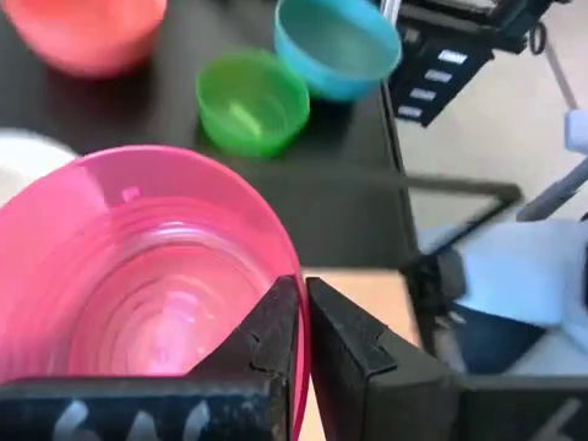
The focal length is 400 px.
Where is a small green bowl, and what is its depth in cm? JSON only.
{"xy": [251, 92], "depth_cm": 45.7}
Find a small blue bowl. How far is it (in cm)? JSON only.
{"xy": [338, 44], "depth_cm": 49.5}
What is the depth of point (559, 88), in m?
2.267
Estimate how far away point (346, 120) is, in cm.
48.3
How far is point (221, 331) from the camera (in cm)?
14.6
